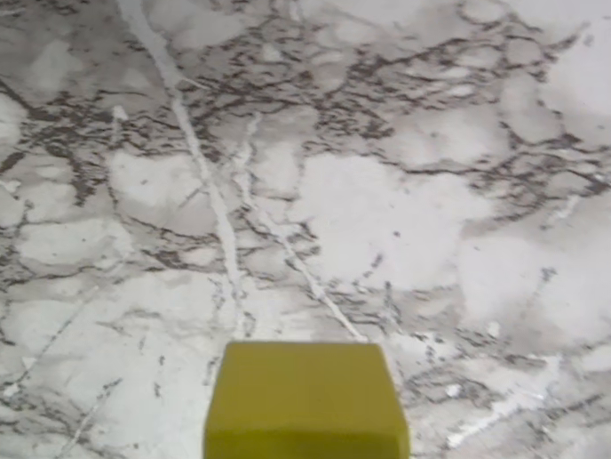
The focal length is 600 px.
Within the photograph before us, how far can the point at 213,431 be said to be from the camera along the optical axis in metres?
0.087

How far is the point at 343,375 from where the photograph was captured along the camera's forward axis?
0.331 feet

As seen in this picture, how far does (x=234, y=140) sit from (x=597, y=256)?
0.420ft

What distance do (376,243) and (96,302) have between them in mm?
90

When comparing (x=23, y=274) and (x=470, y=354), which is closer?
(x=23, y=274)

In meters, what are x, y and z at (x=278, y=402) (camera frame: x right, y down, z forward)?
(-0.004, 0.024, 0.092)

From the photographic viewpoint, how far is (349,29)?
181mm

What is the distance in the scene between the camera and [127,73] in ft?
0.572

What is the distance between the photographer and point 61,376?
188 millimetres

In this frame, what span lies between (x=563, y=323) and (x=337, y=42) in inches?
4.64

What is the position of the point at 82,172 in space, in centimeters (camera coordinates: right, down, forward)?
(-6.7, -1.6, 17.8)

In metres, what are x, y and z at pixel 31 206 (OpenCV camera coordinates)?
(-0.082, -0.007, 0.177)

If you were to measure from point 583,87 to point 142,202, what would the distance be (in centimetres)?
14.6

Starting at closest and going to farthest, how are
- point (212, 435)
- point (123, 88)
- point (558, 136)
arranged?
point (212, 435) < point (123, 88) < point (558, 136)

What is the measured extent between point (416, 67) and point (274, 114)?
0.047 metres

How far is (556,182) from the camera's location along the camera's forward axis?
20.0 cm

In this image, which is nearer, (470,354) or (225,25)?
(225,25)

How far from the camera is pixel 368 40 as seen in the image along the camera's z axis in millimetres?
183

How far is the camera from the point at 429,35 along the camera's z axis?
18.5cm

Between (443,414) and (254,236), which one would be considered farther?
(443,414)

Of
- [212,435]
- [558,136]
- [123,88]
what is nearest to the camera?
[212,435]

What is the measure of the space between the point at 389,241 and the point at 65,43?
0.115m

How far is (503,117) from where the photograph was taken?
19.3cm
